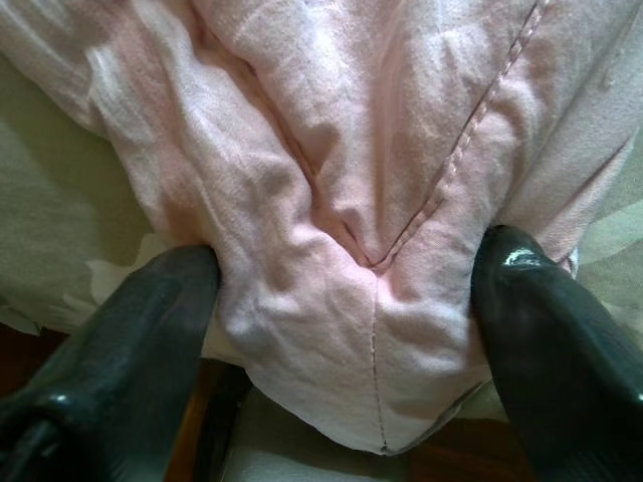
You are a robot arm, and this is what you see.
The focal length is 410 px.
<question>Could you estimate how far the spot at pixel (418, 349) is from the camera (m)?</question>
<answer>approx. 0.09 meters</answer>
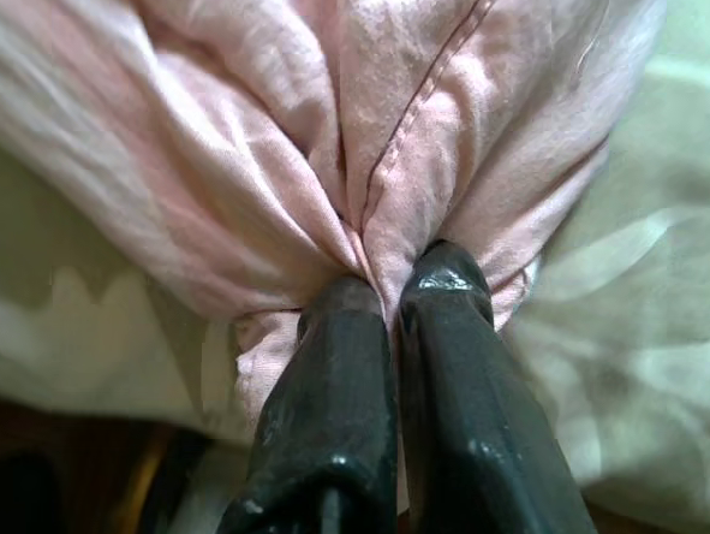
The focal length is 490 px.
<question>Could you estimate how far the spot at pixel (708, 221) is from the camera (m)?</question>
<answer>approx. 0.12 meters</answer>
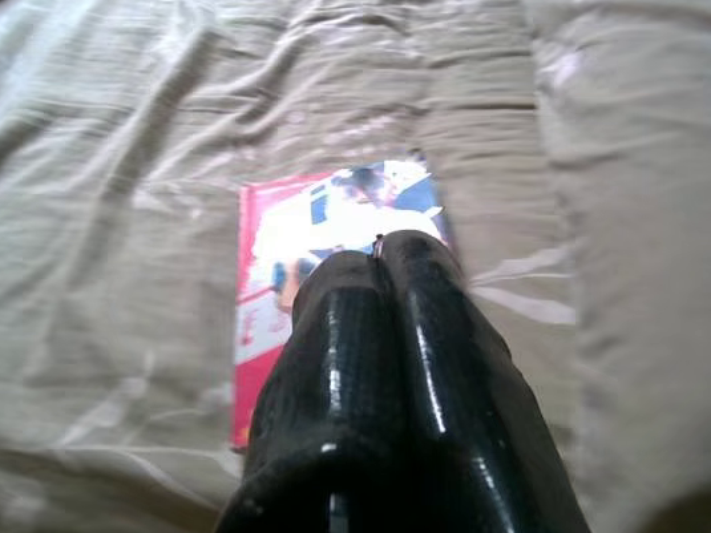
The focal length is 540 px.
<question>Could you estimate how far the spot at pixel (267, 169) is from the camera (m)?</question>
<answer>approx. 0.43 meters</answer>
